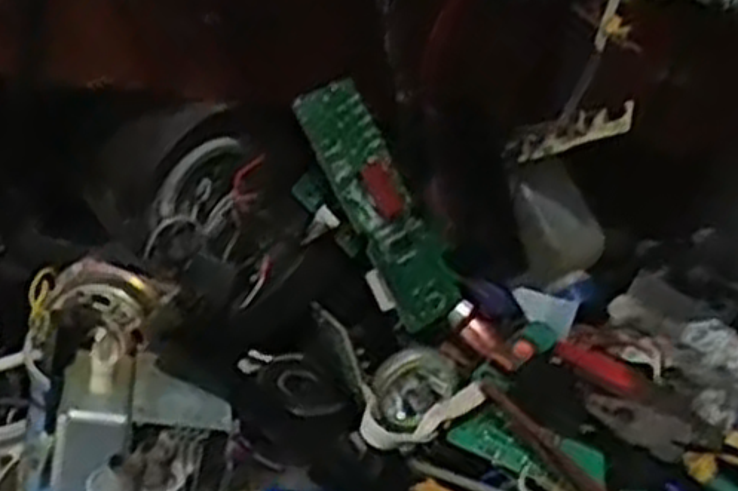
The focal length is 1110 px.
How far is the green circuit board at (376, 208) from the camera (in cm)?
72.8
